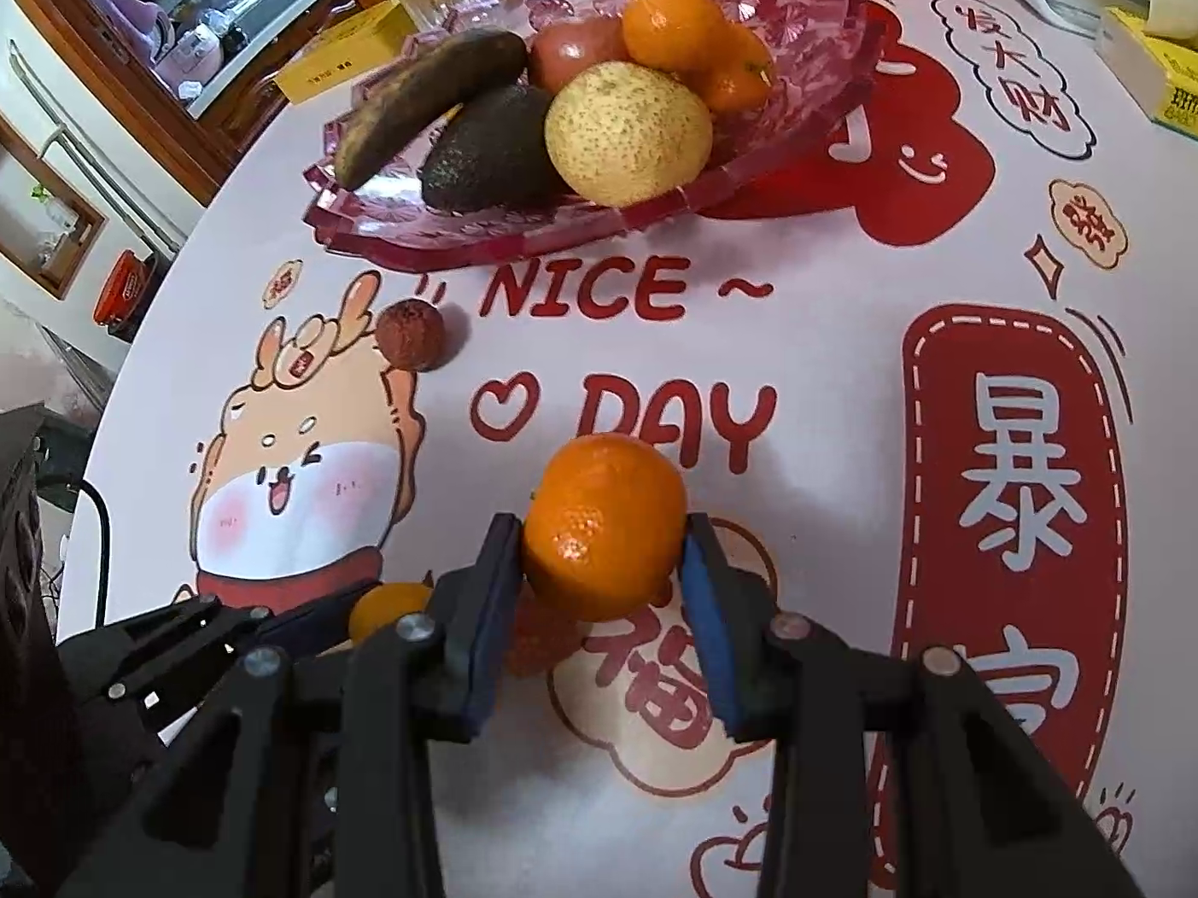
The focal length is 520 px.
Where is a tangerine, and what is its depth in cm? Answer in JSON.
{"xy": [609, 506], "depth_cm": 10.6}
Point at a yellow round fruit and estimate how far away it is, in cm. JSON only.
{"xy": [628, 132], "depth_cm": 16.8}
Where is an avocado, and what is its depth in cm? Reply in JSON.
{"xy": [491, 160], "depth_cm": 20.4}
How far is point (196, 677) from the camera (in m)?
0.107
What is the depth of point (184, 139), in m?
0.823
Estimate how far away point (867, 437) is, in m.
0.157
